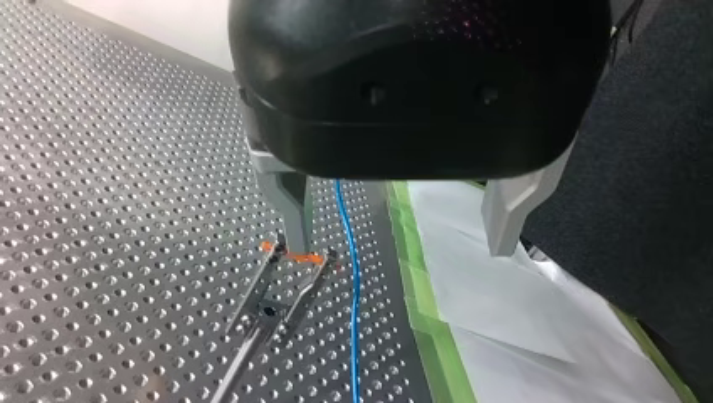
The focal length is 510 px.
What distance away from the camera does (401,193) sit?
2.490 feet

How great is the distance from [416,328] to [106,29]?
1.982ft

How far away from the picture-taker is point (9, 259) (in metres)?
0.35

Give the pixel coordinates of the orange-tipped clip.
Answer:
(313, 259)

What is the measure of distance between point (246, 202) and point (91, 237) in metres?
0.17

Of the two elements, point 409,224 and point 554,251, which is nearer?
point 409,224

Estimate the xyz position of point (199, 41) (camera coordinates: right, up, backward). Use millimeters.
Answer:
(-262, 284, -824)

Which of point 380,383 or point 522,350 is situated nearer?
point 380,383

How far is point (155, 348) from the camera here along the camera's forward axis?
0.35 m

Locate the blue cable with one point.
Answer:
(355,271)

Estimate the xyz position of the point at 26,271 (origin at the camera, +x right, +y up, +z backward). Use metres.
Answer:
(-0.233, -0.037, -0.355)

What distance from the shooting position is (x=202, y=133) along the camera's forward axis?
0.62m

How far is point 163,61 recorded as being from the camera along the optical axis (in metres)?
0.73

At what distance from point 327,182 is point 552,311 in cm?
36.3

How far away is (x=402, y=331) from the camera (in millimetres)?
497

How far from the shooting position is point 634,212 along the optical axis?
789 mm

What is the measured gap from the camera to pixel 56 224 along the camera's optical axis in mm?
398

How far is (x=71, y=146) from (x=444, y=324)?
0.41 m

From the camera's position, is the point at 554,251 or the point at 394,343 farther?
the point at 554,251
